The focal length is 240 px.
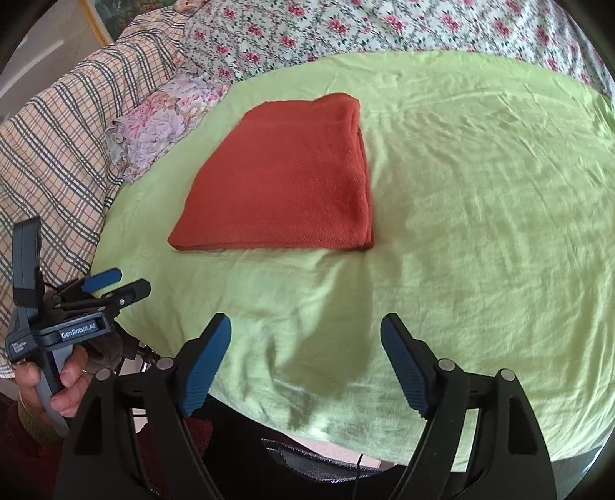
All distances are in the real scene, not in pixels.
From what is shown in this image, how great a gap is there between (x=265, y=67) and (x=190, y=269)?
2.097 ft

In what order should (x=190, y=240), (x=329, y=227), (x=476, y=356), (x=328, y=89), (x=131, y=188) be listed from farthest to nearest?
(x=131, y=188), (x=328, y=89), (x=190, y=240), (x=329, y=227), (x=476, y=356)

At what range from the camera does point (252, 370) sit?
0.173 m

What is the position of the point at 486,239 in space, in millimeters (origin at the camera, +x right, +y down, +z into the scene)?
(131, -11, 135)

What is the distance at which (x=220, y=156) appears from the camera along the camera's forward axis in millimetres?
303

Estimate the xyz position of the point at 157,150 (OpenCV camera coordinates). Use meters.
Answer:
(-0.444, -0.316, 0.560)

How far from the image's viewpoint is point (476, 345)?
10.3 centimetres

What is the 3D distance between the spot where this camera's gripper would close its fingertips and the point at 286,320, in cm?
4.7

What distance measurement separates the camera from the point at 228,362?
0.605 feet

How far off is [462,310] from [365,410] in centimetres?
8.3

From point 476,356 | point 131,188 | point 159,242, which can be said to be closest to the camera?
point 476,356

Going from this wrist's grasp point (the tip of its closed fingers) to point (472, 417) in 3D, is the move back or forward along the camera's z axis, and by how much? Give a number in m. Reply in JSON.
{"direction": "back", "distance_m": 0.047}

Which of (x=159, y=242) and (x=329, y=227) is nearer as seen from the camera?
(x=329, y=227)

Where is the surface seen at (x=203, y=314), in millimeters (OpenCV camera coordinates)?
(-95, 55, 202)

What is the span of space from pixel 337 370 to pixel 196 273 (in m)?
0.180

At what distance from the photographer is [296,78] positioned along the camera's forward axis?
46.9cm

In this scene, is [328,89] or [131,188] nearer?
[328,89]

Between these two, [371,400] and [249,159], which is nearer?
[371,400]

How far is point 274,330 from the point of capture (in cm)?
17.5

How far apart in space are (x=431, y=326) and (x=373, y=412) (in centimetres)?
6.1

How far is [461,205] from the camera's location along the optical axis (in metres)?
0.162

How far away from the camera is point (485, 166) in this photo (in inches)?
6.77

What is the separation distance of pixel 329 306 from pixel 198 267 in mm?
156

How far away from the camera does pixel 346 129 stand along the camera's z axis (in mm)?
248

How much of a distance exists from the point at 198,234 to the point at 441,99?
425 mm

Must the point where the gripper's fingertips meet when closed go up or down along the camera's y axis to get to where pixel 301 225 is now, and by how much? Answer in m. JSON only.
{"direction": "up", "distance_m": 0.062}

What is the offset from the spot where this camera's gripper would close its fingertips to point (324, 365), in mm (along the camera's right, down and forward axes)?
(12, 36, 15)
